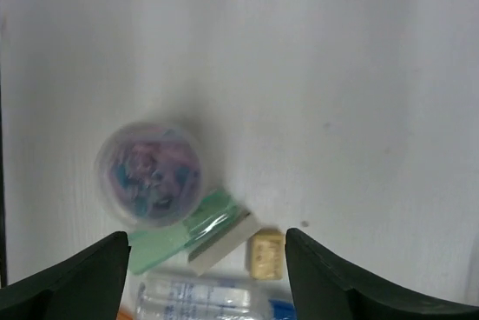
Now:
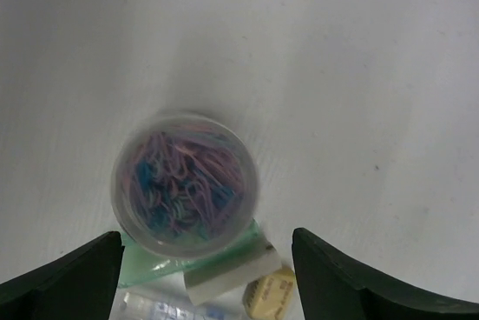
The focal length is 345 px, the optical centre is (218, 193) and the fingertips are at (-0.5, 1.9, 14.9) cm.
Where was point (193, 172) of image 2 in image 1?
[157, 163]
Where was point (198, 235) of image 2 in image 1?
[172, 212]
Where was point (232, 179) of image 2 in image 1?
[189, 160]
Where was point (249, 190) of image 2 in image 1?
[202, 164]
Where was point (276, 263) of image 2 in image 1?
[257, 225]
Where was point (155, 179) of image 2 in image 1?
[130, 176]
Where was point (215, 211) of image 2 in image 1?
[180, 188]
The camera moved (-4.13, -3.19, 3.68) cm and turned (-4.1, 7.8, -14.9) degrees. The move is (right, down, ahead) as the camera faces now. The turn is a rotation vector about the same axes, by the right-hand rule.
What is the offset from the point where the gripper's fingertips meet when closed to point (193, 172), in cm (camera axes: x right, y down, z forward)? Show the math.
Same point in image 1: (157, 163)
Lens distortion: small
Without the rotation = (157, 163) rotated by (4.1, -7.8, 14.9) degrees = (120, 115)
Shift in x = 120 - 193 = -73 px
Pixels from centre = 120 - 218 = -98 px
Depth = (focal length * move right - pixels from centre * move ahead) / shift = (345 * (-4.13) - (-98) * 3.68) / (-73) = (-1424.85 - (-360.64)) / (-73) = -1064.21 / (-73) = 14.6 cm
Right of the camera = (x - centre x) * depth / focal length = (193 - 218) * 14.6 / 345 = -1.1 cm
Down from the camera = (y - centre y) * depth / focal length = (172 - 193) * 14.6 / 345 = -0.9 cm
From the fingertips = (right, down, depth) - fingertips = (-1.1, -0.9, 14.6) - (-0.5, 1.9, 14.9) = (-0.6, -2.8, -0.3) cm
Is that point where the fingertips would close? no
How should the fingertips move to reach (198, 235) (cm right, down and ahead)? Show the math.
Same point in image 1: (172, 212)
Lens distortion: small
Without the rotation = (172, 212) rotated by (4.1, -7.8, 14.9) degrees = (123, 169)
Shift in x = 123 - 198 = -75 px
Pixels from centre = 123 - 218 = -95 px
Depth = (focal length * move right - pixels from centre * move ahead) / shift = (345 * (-4.13) - (-95) * 3.68) / (-75) = (-1424.85 - (-349.6)) / (-75) = -1075.25 / (-75) = 14.3 cm
Right of the camera = (x - centre x) * depth / focal length = (198 - 218) * 14.3 / 345 = -0.8 cm
Down from the camera = (y - centre y) * depth / focal length = (235 - 193) * 14.3 / 345 = 1.7 cm
From the fingertips = (right, down, depth) - fingertips = (-0.8, 1.7, 14.3) - (-0.5, 1.9, 14.9) = (-0.3, -0.2, -0.6) cm
Is that point where the fingertips would close? yes
